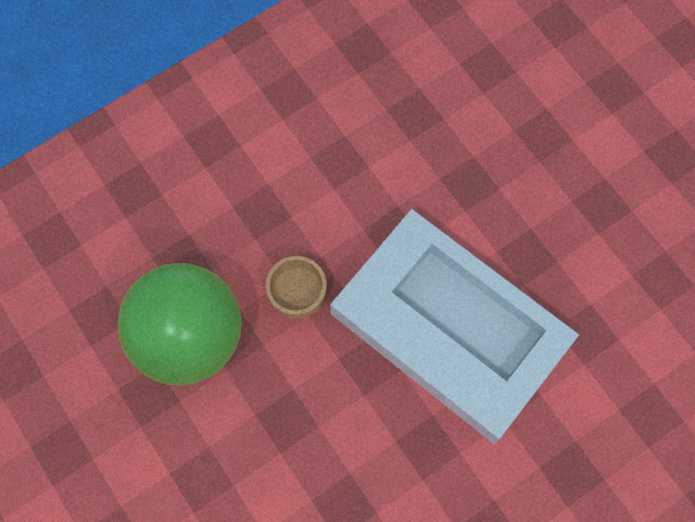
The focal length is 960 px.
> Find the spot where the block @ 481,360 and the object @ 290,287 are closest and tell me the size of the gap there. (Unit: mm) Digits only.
6
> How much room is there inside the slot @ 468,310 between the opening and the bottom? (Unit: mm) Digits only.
16
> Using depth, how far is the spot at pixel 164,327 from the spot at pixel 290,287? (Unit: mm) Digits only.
94
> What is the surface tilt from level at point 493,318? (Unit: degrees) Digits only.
0
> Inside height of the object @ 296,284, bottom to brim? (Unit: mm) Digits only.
12
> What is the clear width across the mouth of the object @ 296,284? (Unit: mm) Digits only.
30
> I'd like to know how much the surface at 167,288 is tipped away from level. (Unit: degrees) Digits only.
21
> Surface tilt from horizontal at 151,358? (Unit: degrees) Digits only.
51
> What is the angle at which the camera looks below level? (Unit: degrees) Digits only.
72
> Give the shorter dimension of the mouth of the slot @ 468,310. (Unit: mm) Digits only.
37
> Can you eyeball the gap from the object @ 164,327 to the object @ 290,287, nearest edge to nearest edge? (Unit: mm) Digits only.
20
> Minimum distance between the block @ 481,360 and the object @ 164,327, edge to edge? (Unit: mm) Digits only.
50
